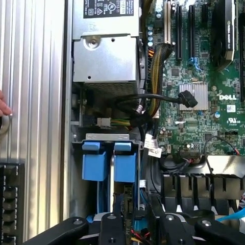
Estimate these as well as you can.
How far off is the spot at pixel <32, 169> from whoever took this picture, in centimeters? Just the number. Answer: 37.5
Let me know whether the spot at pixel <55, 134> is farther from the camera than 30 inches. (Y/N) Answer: N
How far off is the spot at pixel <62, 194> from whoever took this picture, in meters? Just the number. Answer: 0.188
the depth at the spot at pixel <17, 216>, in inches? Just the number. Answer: 13.8
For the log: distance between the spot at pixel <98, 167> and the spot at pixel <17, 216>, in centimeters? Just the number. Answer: 25.2
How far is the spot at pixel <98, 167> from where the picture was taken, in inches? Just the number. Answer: 7.9
